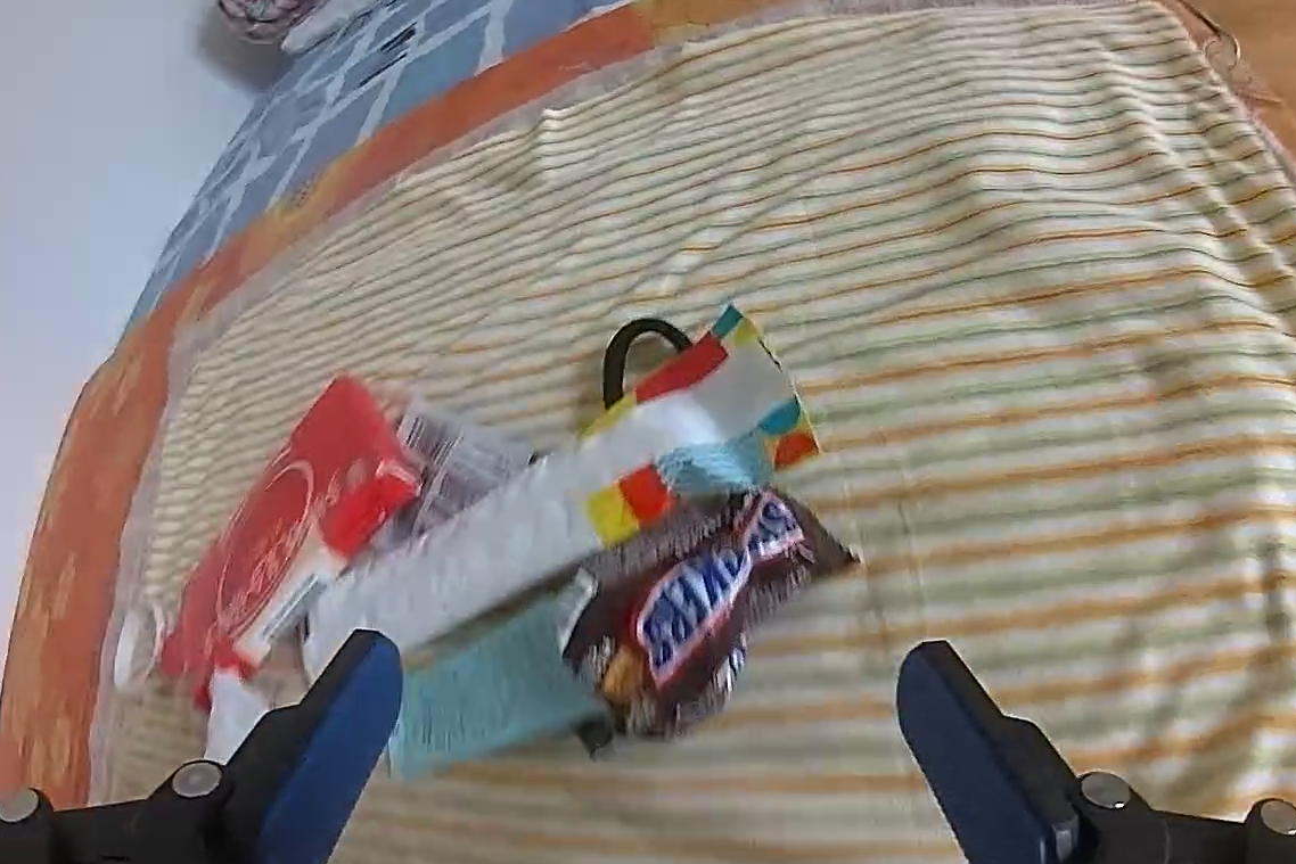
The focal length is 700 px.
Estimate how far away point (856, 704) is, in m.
0.154
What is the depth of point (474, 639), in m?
0.209
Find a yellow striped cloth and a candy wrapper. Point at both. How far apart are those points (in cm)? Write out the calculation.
Yellow striped cloth: at (1038, 278), depth ≈ 17.7 cm
Candy wrapper: at (671, 607), depth ≈ 15.7 cm
Gap in the image plane ≈ 13.9 cm
Depth gap = 17.7 - 15.7 = 2.0 cm
Straight-line distance = √(gap in the image plane² + depth gap²) = √(13.9² + 2.0²) = 14.0 cm
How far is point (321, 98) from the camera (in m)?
0.770
